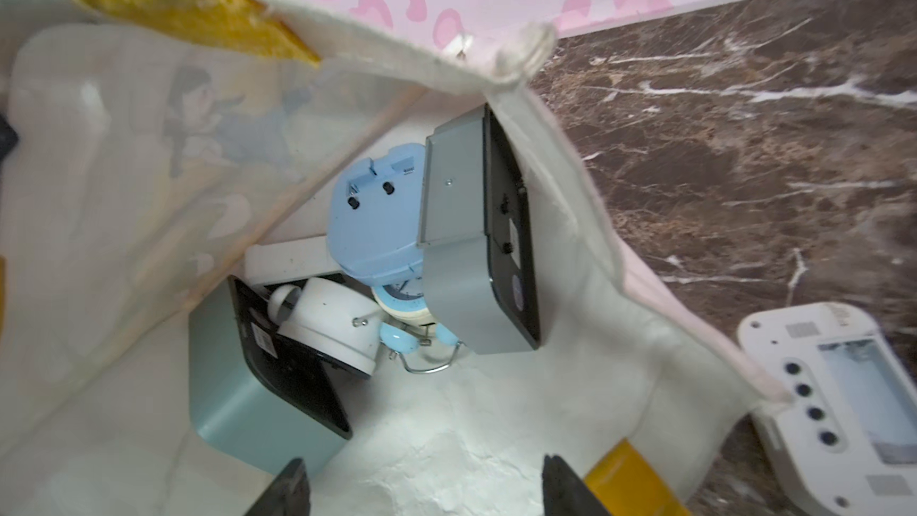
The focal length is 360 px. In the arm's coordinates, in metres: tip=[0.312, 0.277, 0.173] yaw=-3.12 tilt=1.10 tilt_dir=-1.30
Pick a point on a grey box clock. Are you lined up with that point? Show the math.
Grey box clock: at (467, 241)
Where the gripper would land if it went straight down: (530, 503)
Gap right in the picture ~ 0.002 m
Gap up in the picture ~ 0.109 m
Picture right, in the arm's axes = (cos(yaw), sin(yaw)) = (cos(-3.12), sin(-3.12)) = (-1.000, -0.022)
Picture up, in the arm's axes = (-sin(yaw), cos(yaw)) = (0.022, -1.000)
Move = gap right * picture right + gap up * picture up = 0.002 * (-1.000, -0.022) + 0.109 * (0.022, -1.000) = (0.000, -0.109) m
Goal = tip + move = (0.312, 0.277) + (0.000, -0.109) = (0.312, 0.168) m
Distance to move = sqrt(0.000**2 + (-0.109)**2) = 0.109 m
Lined up (within 0.02 m)? 0.109 >= 0.02, so no
